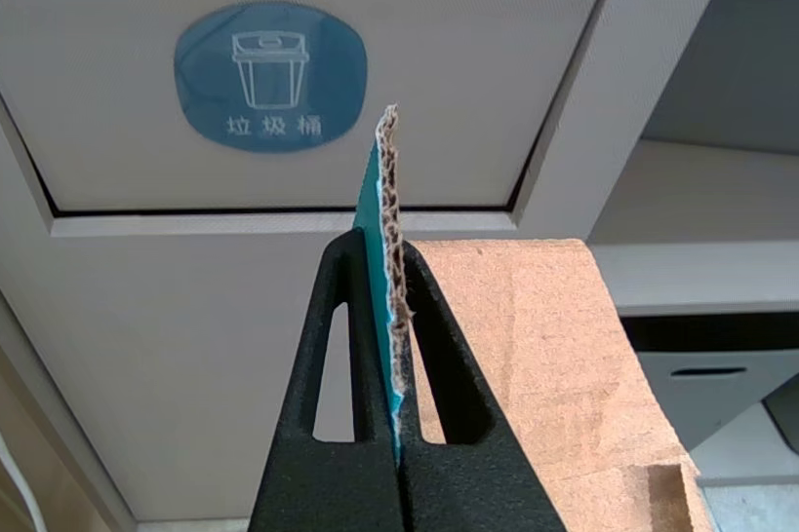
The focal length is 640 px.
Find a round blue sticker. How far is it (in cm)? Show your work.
Location: (269, 64)
Opposite edges: (175, 77), (366, 77)
Apparent span = 366 − 175 = 191 px
True span ≈ 9.9 cm
Depth = focal length × true span ÷ apparent span = 640 × 9.9 ÷ 191 = 33.2 cm
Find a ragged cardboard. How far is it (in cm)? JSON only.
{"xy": [521, 286], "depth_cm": 15.8}
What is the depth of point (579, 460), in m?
0.134
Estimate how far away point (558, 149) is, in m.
0.361
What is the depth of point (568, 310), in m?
0.156
